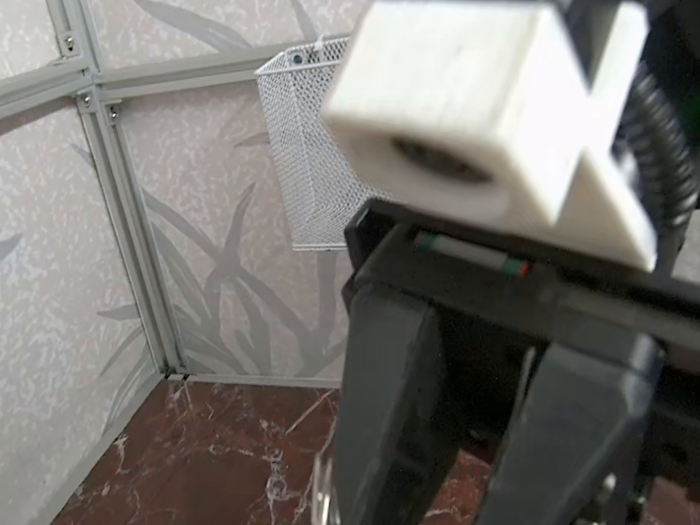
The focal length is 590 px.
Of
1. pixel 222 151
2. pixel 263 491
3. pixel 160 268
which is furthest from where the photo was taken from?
pixel 160 268

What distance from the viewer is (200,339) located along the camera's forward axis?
2.789 ft

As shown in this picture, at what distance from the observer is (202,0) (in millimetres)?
643

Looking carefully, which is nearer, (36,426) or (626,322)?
(626,322)

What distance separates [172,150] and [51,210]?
0.16 metres

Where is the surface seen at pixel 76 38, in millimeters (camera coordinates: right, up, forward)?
(-324, 247, 668)

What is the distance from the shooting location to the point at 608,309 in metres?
0.14

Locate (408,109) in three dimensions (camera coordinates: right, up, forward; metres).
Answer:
(0.008, 0.020, 0.083)

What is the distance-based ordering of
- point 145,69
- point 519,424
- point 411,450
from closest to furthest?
point 519,424, point 411,450, point 145,69

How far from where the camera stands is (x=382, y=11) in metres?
0.09

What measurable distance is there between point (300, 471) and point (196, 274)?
0.994 ft

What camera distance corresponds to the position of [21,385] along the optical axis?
0.63 metres

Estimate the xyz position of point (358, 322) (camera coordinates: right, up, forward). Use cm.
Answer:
(0.2, -1.4, 15.0)

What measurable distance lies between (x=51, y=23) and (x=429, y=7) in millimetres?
714

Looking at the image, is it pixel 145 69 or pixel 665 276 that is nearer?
pixel 665 276

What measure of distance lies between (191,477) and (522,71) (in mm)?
639

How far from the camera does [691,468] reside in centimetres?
15.2

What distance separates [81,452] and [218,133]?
0.39 m

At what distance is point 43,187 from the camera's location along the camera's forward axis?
0.65 meters

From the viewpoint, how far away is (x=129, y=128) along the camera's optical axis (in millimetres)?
726

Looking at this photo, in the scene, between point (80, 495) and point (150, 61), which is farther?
point (150, 61)

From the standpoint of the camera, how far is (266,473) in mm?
630

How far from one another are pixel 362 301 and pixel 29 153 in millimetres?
611
